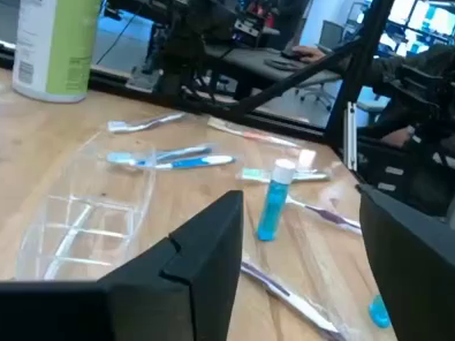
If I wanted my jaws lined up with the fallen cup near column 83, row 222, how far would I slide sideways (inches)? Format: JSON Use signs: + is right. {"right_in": -7.3}
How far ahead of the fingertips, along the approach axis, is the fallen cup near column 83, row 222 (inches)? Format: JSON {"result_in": 8.3}
